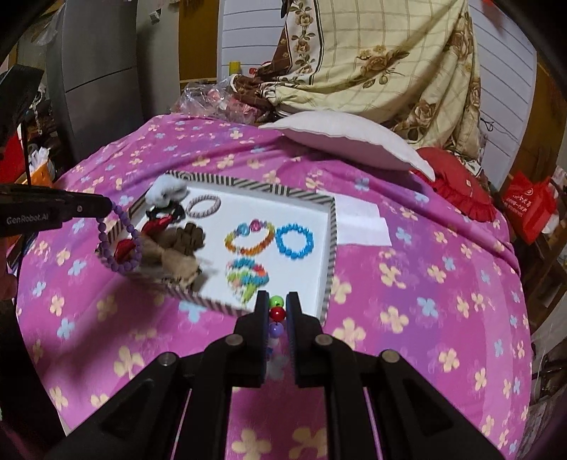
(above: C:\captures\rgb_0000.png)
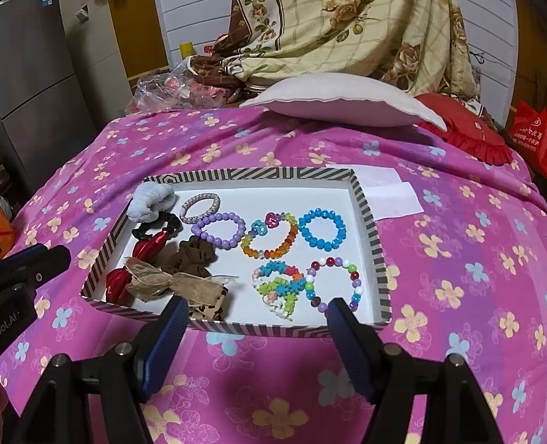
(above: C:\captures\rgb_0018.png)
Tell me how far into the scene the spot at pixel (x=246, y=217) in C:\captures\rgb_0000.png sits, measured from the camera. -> ~0.356 m
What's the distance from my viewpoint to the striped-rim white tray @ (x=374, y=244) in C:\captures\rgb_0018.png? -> ~0.245 m
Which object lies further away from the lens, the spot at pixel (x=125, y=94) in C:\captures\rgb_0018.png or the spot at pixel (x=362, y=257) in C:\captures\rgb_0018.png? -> The spot at pixel (x=125, y=94) in C:\captures\rgb_0018.png
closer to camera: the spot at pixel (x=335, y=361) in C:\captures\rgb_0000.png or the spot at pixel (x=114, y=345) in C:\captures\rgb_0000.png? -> The spot at pixel (x=335, y=361) in C:\captures\rgb_0000.png
